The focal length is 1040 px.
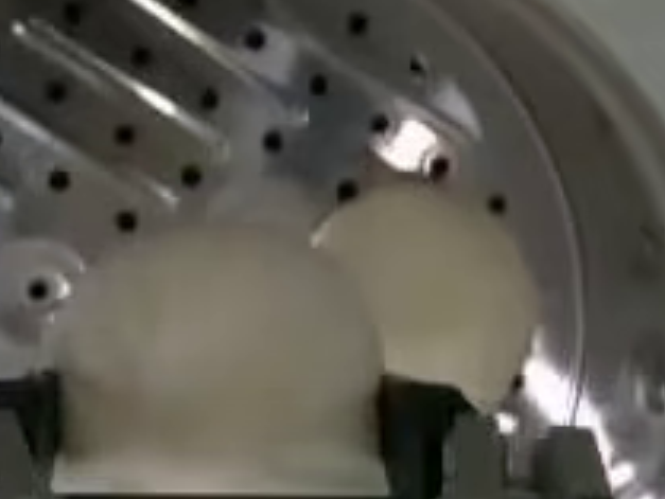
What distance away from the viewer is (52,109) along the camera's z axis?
1.001ft

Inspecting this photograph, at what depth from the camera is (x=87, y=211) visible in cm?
31.7

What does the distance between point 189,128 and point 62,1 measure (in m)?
0.055

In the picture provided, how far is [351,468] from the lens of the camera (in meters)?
0.229

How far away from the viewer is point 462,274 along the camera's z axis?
0.317 meters

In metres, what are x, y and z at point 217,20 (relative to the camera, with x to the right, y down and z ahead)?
(-0.035, -0.070, 0.312)

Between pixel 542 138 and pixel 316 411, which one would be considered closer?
pixel 316 411

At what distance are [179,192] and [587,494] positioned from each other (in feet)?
0.594

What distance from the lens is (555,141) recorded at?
0.342m

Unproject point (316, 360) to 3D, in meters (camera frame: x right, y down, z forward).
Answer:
(-0.004, 0.024, 0.230)

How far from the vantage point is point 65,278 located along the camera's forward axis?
0.321m

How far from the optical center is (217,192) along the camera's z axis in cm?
32.7

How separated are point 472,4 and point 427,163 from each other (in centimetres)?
6.1

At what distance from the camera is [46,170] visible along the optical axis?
0.310 metres

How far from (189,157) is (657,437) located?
0.161 meters

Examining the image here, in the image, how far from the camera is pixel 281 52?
0.320 metres

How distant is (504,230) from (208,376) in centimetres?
16.2

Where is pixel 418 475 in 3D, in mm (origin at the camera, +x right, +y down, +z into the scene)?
(16, 44, 215)

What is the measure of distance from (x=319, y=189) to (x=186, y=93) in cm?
5.3
